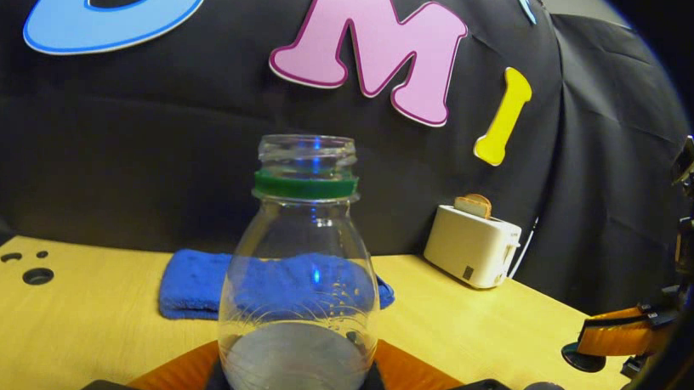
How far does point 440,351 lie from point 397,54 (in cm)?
49.7

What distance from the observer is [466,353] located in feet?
0.932

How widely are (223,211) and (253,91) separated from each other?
0.199 m

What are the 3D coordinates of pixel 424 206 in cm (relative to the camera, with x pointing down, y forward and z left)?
(2.8, 59.9, -17.7)

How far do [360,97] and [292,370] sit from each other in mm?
406

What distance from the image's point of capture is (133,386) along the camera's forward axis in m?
0.049

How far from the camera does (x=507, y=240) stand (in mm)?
534

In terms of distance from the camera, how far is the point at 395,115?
44.8cm

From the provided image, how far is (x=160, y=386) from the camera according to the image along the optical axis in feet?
0.181

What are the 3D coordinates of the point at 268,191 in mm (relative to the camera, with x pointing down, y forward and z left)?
(-1, 80, 24)

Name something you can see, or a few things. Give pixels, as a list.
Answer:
- clear water bottle [300,302]

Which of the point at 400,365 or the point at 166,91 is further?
the point at 166,91

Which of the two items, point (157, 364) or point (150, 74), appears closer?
point (157, 364)

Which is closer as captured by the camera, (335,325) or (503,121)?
(335,325)

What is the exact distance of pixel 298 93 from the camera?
0.348m

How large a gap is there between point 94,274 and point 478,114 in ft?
2.613

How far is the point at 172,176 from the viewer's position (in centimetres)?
30.7

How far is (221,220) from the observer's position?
370 mm
